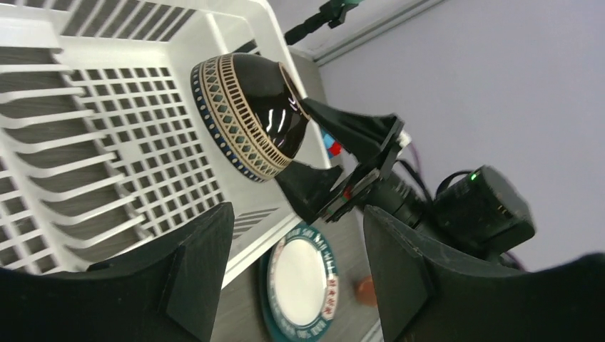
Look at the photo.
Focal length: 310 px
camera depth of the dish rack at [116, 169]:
35.6 centimeters
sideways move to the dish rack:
left 21.3 centimeters
